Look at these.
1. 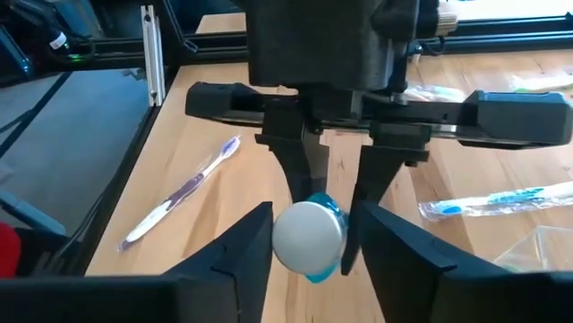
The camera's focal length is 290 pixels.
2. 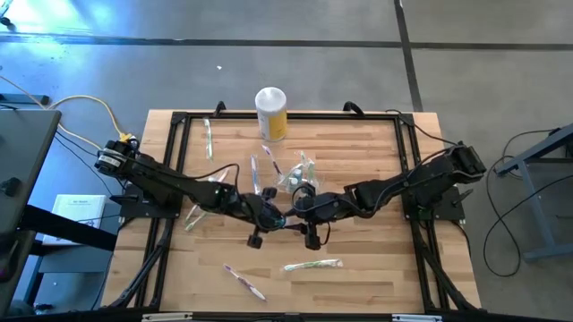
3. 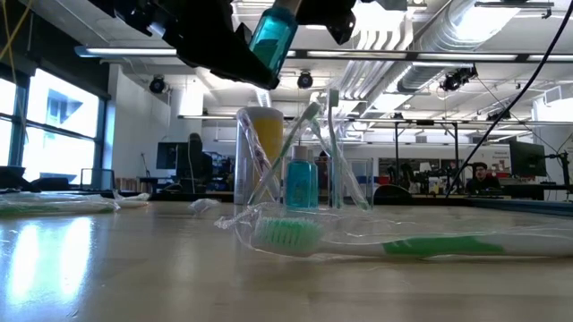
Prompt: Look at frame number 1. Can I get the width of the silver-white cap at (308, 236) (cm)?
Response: 2.2 cm.

